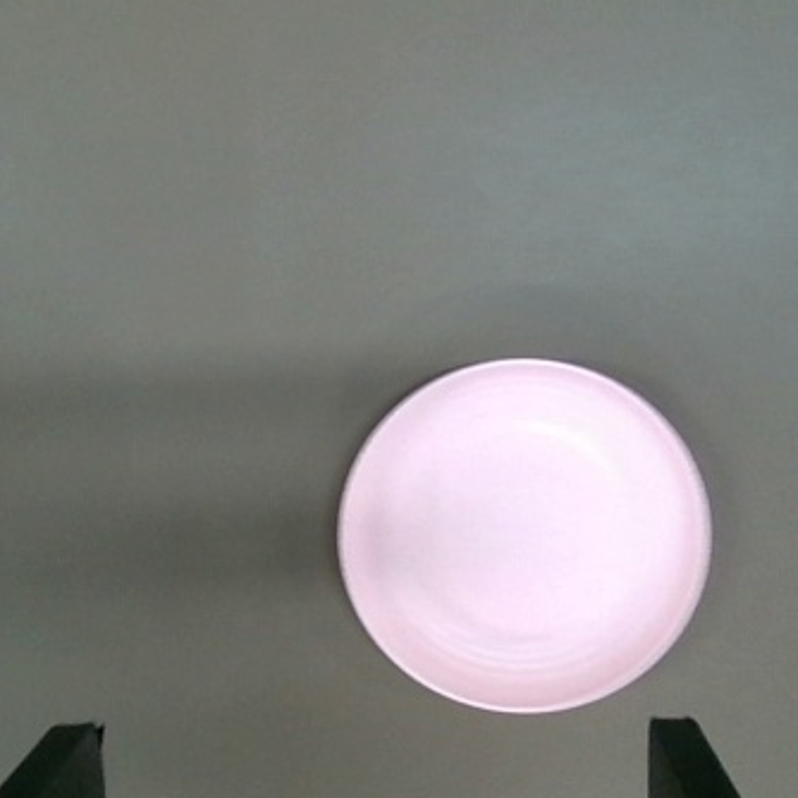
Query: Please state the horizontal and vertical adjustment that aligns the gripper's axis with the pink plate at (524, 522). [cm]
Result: right by 6.1 centimetres, then down by 4.8 centimetres
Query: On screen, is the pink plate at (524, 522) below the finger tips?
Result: no
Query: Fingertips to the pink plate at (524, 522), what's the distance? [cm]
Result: 35.3 centimetres
